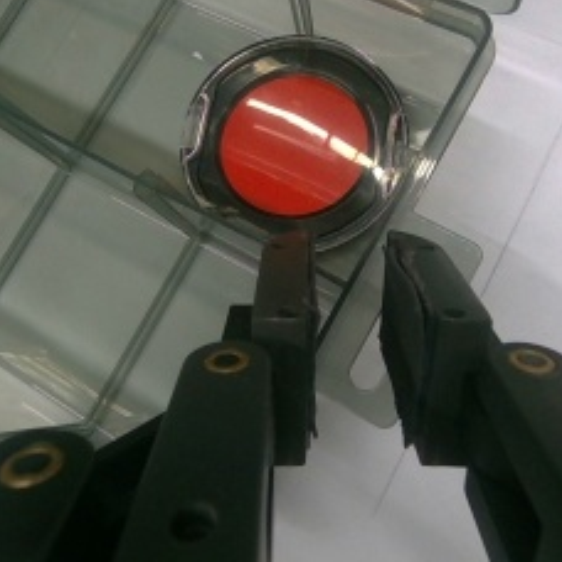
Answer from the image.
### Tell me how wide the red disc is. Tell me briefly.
Something like 0.037 metres.

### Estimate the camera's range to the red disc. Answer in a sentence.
The red disc sits about 0.138 metres away.

